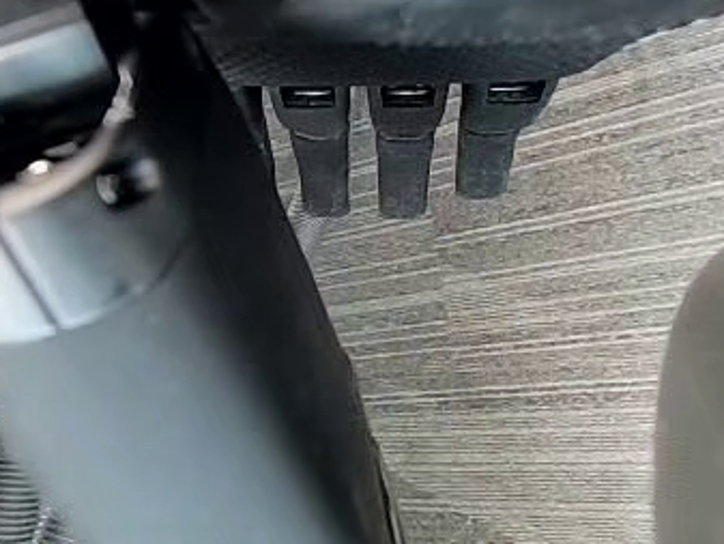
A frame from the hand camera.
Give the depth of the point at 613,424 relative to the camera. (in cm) 59.0 centimeters
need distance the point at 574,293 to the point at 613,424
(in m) 0.122 meters
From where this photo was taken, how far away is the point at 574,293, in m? 0.603 meters
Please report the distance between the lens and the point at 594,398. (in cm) 59.8 centimeters
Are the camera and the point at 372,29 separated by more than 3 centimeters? Yes
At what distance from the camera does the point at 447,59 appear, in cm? 8.8 centimeters
